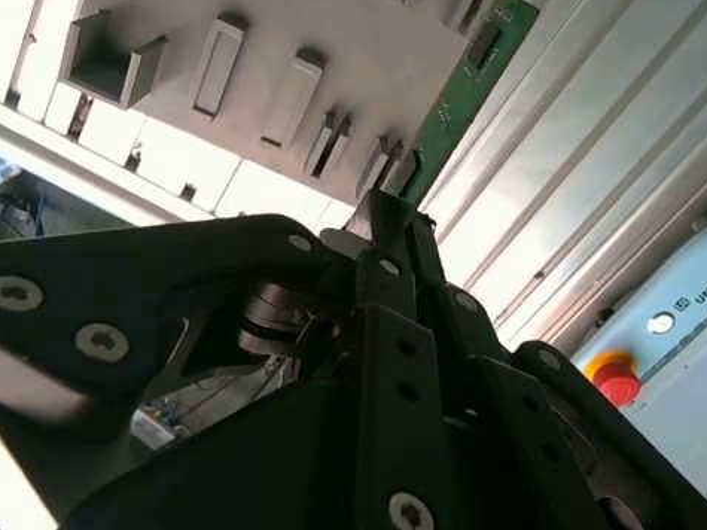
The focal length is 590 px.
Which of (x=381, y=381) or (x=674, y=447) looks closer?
(x=381, y=381)

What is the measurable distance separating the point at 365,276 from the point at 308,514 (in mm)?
57

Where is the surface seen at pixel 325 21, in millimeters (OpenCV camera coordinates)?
(-16, -136, 328)

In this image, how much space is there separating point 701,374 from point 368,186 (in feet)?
0.909

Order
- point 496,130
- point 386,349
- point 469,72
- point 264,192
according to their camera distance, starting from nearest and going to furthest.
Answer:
point 386,349
point 469,72
point 496,130
point 264,192

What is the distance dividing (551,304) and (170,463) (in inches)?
15.71

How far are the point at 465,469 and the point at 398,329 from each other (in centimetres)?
2.4

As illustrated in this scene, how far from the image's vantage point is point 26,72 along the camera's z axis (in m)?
0.356

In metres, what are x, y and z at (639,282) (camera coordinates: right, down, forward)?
(0.203, 0.012, 0.416)

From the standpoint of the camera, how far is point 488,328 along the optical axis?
0.127 m

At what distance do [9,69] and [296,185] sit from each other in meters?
0.187

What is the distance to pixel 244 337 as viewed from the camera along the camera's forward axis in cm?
11.2

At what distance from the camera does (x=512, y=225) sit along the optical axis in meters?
0.397

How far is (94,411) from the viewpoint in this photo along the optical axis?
0.229ft

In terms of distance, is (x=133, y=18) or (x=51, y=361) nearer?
(x=51, y=361)

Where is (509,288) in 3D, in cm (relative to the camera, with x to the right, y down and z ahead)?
(11.2, 1.7, 42.4)

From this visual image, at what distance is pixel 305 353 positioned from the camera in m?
0.116

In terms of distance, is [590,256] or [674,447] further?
[674,447]

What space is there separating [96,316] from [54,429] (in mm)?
15

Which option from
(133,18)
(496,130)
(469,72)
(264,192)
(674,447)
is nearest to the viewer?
(469,72)

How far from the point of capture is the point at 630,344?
0.396 m

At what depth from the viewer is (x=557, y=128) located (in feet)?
1.185

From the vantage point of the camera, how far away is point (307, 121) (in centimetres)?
35.7
